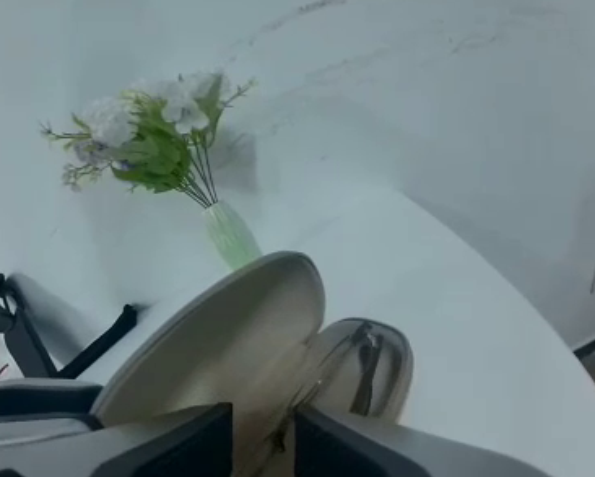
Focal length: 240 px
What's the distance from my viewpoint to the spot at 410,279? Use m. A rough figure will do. 0.21 metres
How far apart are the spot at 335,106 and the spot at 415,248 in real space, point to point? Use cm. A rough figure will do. 24 centimetres
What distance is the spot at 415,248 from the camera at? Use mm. 250 millimetres
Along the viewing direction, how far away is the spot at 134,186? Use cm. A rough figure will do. 41 centimetres
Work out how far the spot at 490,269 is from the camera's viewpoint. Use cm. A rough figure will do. 18 centimetres
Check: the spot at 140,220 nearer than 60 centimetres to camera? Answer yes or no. yes
